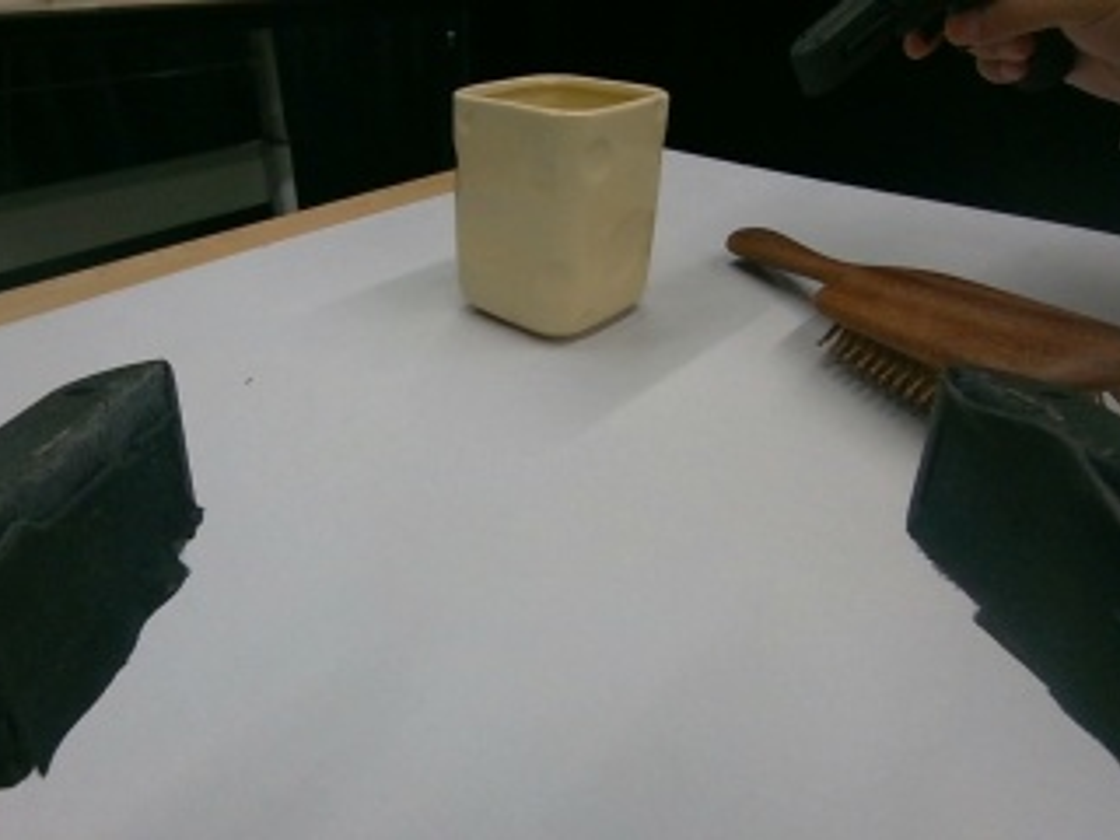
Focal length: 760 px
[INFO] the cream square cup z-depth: 13.2 inches.
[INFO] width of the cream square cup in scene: 3.8 inches.
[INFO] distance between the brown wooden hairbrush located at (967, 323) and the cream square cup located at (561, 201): 7.0 inches.
